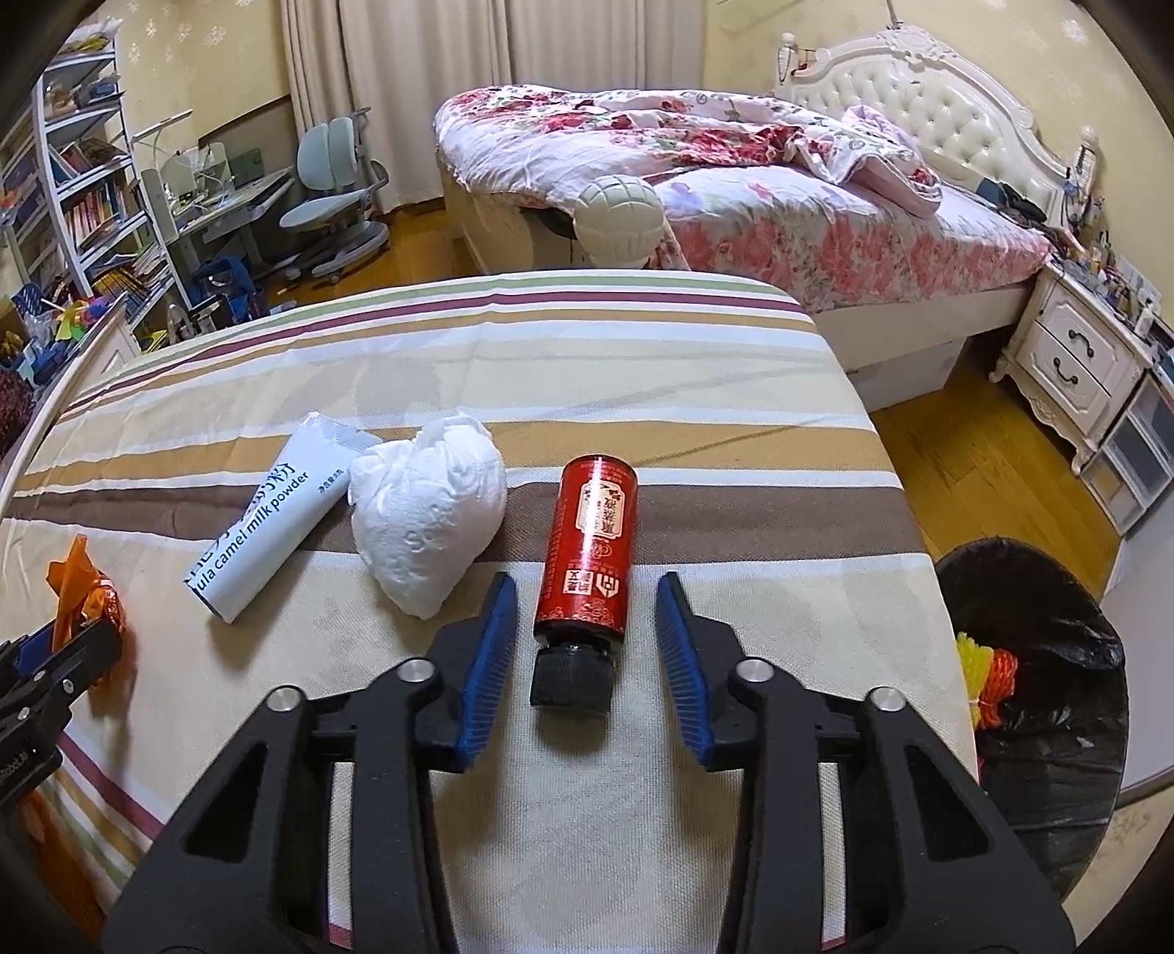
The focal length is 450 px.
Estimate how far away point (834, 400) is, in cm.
18.2
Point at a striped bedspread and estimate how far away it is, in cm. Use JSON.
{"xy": [580, 836], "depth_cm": 8.5}
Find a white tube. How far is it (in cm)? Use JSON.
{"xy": [307, 478], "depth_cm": 13.8}
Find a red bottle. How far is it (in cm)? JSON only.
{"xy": [580, 621], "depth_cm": 10.2}
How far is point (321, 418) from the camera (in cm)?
16.5
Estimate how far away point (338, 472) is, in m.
0.147
